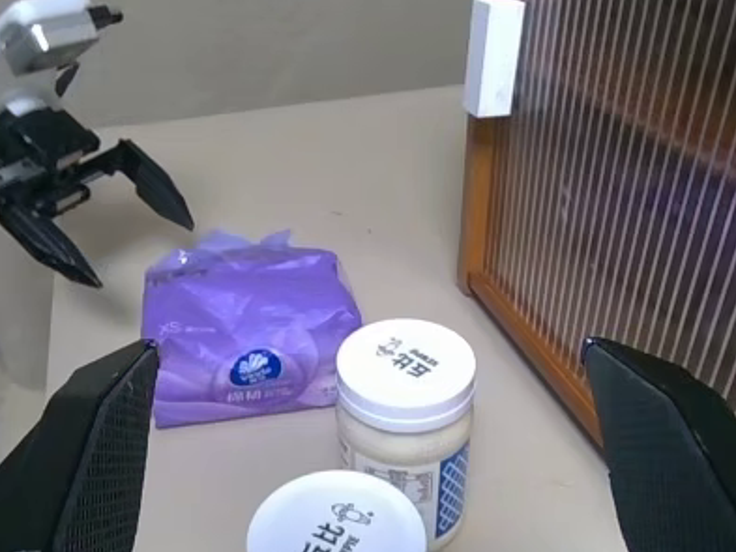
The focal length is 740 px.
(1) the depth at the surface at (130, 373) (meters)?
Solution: Approximately 0.093 meters
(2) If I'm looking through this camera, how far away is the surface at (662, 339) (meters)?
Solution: Approximately 0.283 meters
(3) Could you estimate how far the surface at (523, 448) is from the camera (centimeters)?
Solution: Approximately 33.9 centimeters
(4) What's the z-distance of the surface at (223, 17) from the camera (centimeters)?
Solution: Approximately 94.7 centimeters
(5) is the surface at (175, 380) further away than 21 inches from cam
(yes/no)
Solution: No
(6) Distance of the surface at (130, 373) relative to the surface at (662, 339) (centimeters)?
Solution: Approximately 23.6 centimeters
